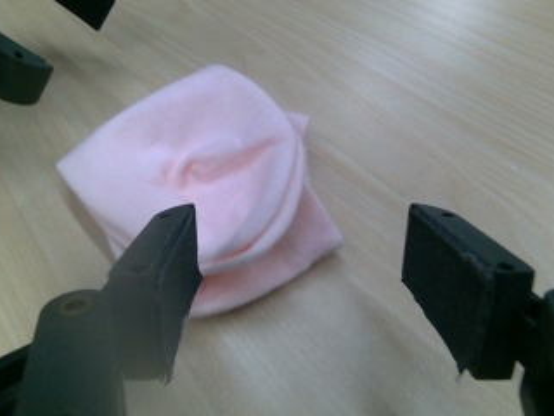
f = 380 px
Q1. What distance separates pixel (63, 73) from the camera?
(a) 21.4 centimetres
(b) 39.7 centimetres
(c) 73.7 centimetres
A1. a

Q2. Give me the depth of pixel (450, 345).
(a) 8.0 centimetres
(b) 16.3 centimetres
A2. a

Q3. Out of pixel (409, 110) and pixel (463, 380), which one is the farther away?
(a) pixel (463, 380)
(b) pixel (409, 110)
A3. b

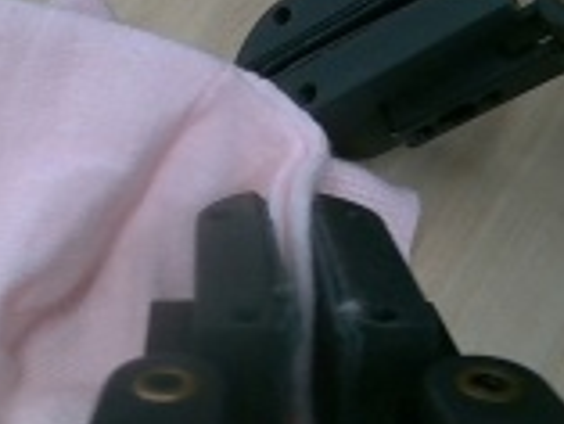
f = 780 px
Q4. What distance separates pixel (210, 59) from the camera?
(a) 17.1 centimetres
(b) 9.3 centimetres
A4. b

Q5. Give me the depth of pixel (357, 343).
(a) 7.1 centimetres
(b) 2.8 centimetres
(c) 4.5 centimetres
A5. a

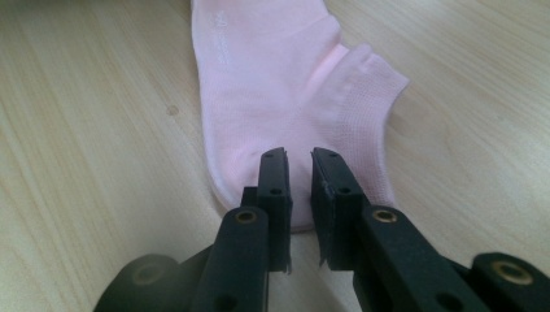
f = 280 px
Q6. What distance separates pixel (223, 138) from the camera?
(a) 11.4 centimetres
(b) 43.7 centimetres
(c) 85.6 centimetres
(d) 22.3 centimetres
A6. a

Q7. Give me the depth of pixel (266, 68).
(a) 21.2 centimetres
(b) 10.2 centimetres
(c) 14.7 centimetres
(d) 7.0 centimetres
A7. c

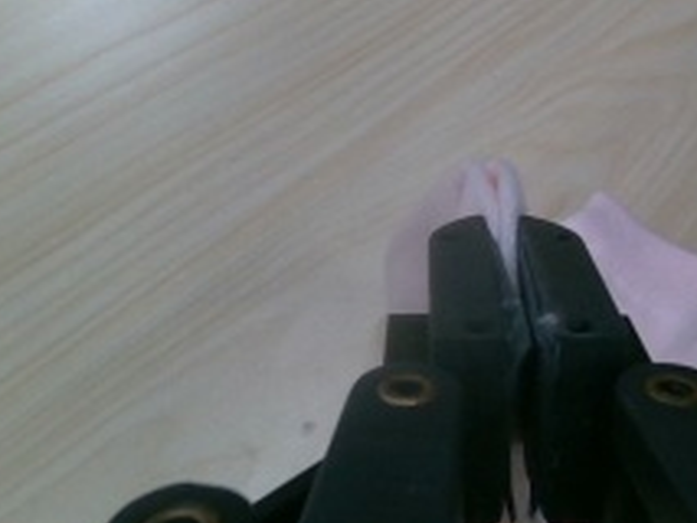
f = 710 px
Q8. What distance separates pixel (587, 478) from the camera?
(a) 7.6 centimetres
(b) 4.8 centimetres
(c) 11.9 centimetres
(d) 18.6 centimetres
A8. a

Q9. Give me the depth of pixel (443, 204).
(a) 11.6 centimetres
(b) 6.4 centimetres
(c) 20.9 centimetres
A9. c

